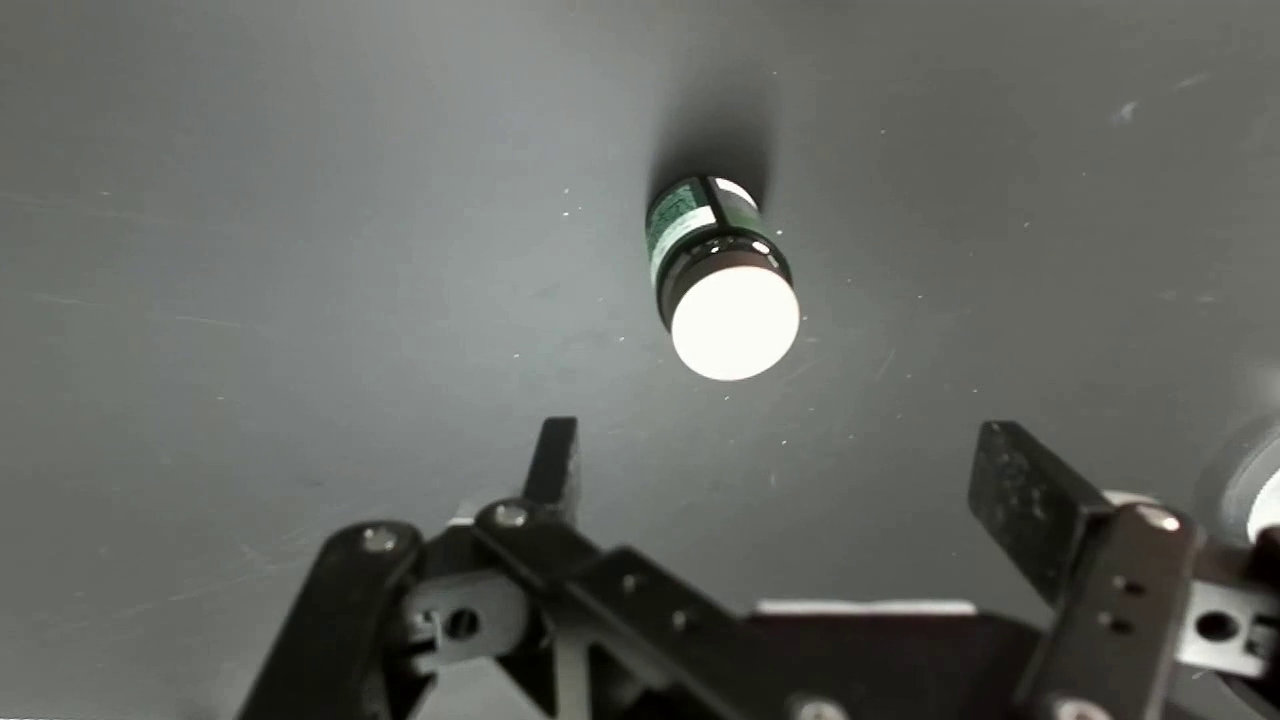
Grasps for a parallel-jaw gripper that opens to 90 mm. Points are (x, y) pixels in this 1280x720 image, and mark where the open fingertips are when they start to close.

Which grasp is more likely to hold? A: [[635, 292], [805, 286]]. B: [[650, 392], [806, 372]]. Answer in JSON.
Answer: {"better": "A", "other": "misses"}

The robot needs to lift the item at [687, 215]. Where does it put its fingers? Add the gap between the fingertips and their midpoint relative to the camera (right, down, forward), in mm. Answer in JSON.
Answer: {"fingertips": [[637, 319], [809, 259]], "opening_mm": 83, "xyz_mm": [36, -34, 340]}

